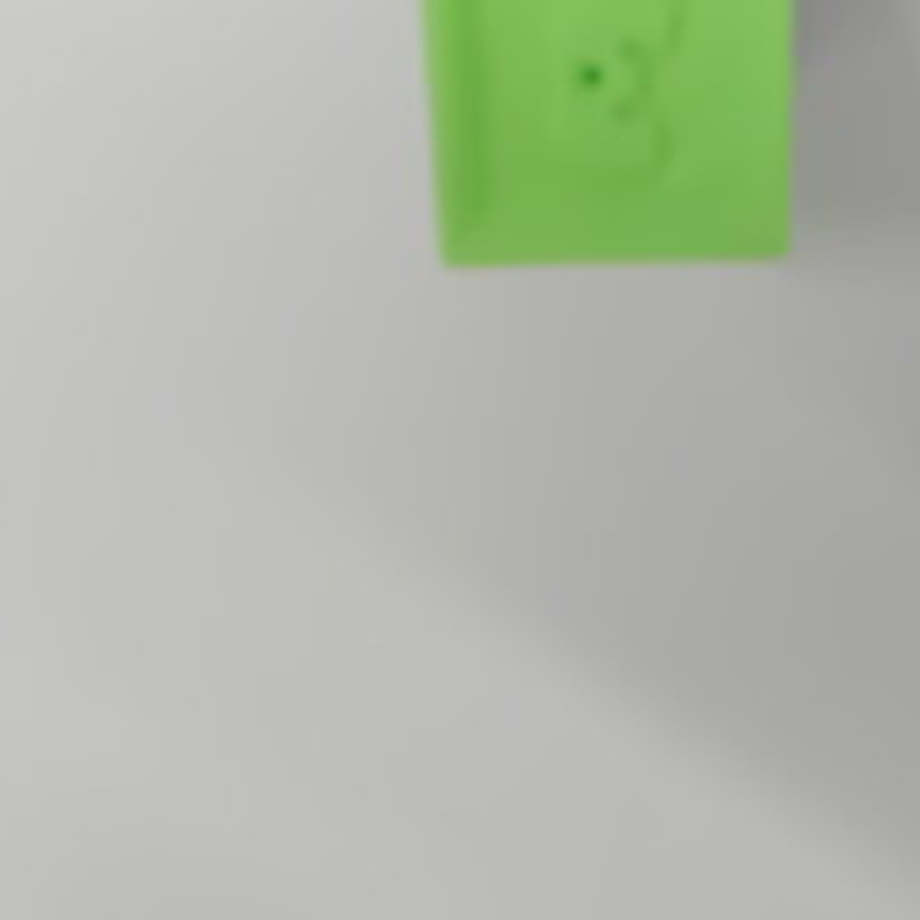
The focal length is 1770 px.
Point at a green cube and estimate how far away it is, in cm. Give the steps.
Pixel: (606, 5)
Endpoints: (430, 67), (791, 58)
Span in pixels = √((791 - 430)² + (67 - 58)²) = 361 px
True span ≈ 5.3 cm
Distance = focal length · true span / span in pixels = 1770 · 5.3 / 361 = 26.0 cm
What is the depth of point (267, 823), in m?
0.416
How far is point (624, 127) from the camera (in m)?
0.265
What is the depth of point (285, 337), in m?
0.382
